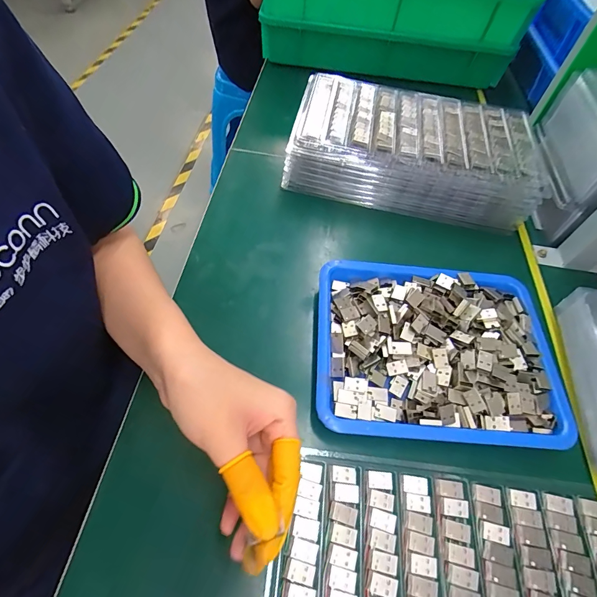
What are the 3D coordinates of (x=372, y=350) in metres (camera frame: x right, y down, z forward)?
(0.066, 0.047, 0.324)

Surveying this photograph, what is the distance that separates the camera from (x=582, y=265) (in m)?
0.43

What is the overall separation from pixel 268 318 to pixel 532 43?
584mm

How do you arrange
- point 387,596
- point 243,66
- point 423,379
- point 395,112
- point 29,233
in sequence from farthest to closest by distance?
point 243,66 > point 395,112 > point 423,379 > point 387,596 > point 29,233

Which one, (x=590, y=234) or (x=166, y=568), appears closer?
(x=166, y=568)

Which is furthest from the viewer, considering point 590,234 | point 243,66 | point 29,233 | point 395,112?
point 243,66

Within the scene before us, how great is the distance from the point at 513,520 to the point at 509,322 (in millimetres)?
164

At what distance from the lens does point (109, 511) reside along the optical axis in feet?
0.87

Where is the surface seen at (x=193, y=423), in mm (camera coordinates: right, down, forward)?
(-61, 73, 210)

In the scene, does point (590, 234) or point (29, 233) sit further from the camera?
point (590, 234)

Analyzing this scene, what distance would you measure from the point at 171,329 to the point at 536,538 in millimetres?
306

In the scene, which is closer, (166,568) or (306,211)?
(166,568)

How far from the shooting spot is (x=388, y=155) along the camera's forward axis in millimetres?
409

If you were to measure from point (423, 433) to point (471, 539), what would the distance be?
0.254ft

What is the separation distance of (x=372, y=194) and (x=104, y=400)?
36.7 centimetres

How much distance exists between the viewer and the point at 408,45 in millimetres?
643

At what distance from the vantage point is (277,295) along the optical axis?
37.8 centimetres

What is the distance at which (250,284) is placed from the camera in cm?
38.2

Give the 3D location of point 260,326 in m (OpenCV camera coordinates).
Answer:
(-0.038, 0.028, 0.362)

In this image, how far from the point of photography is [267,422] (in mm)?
220

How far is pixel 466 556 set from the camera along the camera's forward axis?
258 millimetres

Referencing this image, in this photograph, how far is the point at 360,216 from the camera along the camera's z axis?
46.6 centimetres

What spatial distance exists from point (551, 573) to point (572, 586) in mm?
16
